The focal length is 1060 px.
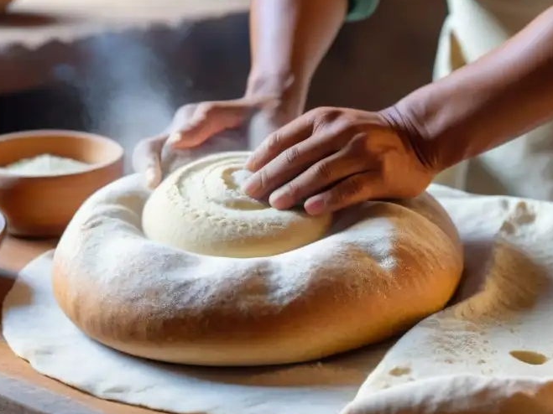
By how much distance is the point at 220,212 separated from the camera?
1.21 metres

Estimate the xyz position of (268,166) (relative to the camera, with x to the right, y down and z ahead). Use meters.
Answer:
(-0.01, -0.05, 1.24)

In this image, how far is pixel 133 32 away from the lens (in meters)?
2.22

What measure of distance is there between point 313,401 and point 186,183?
13.7 inches

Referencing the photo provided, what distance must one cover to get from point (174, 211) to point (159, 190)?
0.07m

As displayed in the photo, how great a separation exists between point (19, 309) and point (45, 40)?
96 cm

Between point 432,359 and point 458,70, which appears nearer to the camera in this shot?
point 432,359

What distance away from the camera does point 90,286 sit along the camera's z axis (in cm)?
115

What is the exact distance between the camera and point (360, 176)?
1236 millimetres

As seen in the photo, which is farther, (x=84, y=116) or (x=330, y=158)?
(x=84, y=116)

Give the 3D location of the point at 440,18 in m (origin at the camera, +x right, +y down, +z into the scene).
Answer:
(0.44, -0.50, 2.80)

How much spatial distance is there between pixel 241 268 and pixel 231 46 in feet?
4.54

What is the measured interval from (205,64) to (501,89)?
1.20 m

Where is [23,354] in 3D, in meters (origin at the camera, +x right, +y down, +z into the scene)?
(-0.27, 0.16, 1.14)

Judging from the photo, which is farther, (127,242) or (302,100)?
(302,100)

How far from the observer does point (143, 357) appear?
1143 mm

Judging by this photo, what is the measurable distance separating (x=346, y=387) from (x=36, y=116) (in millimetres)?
1371

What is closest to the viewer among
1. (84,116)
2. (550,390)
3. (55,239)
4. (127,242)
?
(550,390)

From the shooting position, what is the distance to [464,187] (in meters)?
1.83

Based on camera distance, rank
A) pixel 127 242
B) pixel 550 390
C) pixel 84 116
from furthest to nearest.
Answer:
pixel 84 116, pixel 127 242, pixel 550 390

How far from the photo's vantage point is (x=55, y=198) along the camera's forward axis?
1.43 m

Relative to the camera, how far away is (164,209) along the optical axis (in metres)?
1.25

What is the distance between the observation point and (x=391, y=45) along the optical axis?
2.79m
